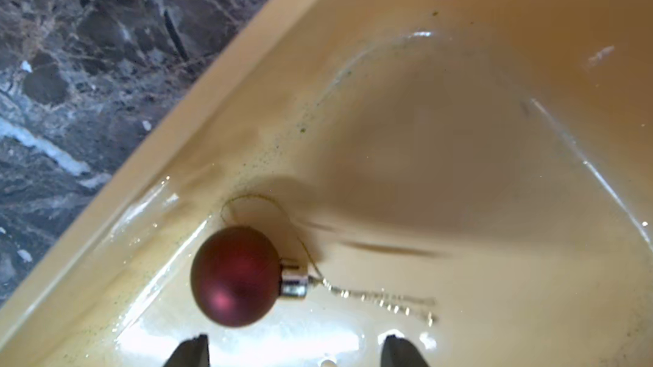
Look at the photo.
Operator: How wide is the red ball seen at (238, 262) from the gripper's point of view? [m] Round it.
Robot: Best guess: 0.03 m.
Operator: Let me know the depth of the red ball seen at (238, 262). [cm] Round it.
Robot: Approximately 12 cm.
